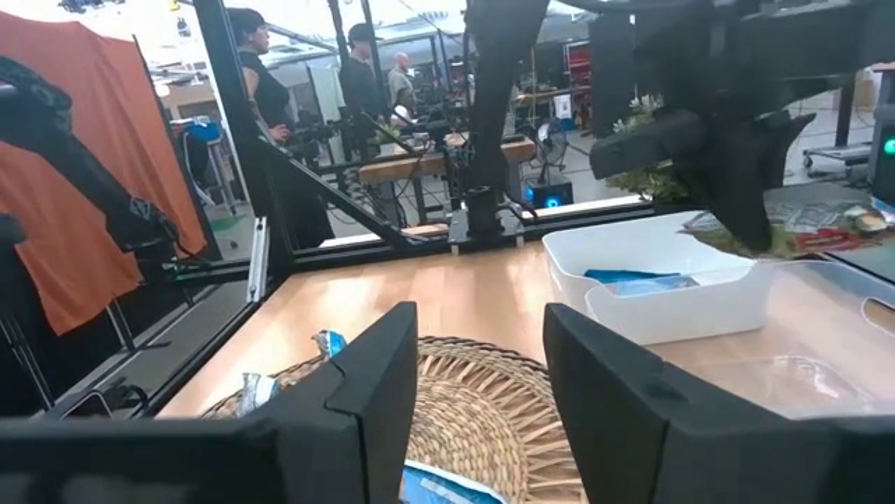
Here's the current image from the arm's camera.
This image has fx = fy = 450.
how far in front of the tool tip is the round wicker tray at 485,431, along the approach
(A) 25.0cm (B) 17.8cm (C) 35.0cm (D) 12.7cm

B

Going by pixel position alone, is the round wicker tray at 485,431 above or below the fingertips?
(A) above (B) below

B

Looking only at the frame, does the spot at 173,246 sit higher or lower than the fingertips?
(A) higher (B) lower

A

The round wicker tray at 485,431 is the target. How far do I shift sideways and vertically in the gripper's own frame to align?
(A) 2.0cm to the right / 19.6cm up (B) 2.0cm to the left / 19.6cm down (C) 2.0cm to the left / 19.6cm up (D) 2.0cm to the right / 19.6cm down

D

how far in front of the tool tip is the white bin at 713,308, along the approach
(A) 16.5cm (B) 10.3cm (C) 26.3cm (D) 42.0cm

C

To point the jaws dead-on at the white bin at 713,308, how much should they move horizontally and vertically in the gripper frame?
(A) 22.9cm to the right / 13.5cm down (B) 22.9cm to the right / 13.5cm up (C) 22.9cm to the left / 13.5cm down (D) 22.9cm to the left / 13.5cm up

A

